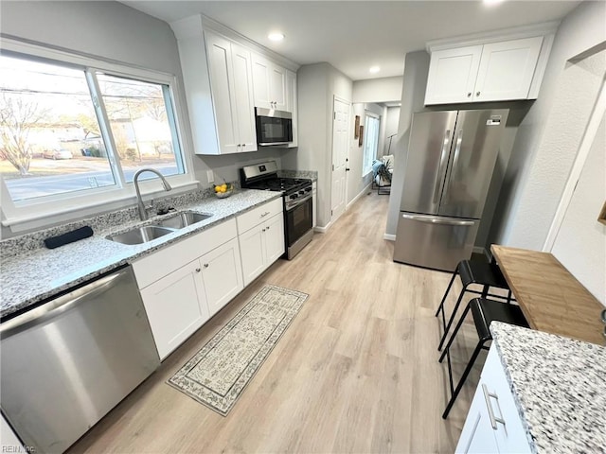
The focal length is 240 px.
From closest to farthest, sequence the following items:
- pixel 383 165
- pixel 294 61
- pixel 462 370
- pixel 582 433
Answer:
pixel 582 433 < pixel 462 370 < pixel 294 61 < pixel 383 165

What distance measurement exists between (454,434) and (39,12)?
3.46m

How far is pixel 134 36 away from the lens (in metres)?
1.91

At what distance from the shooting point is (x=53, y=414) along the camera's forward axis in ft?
3.83

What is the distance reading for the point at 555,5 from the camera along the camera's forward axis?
1.89m

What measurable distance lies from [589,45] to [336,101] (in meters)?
2.67

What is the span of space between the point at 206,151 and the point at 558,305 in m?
2.83

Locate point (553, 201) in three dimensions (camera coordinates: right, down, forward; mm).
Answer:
(2227, -223, 2139)

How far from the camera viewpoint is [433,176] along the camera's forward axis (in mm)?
2682

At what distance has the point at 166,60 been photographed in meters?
2.15

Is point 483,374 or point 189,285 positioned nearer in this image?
point 483,374

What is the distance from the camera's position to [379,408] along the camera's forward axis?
1.50 meters

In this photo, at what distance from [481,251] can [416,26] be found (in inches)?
114

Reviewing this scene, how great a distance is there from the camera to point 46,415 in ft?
3.75

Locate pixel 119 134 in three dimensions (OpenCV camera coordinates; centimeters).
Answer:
(-148, -75, 195)

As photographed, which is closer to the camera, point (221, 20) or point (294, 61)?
point (221, 20)

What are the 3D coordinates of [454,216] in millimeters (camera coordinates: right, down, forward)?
(1720, -123, 2723)

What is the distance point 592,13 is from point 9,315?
152 inches

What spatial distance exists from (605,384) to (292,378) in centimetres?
150

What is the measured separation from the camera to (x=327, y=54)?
3.00 meters

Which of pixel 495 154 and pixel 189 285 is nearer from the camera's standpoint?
pixel 189 285

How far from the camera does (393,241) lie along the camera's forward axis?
12.5 feet

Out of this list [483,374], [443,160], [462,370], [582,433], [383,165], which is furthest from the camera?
[383,165]
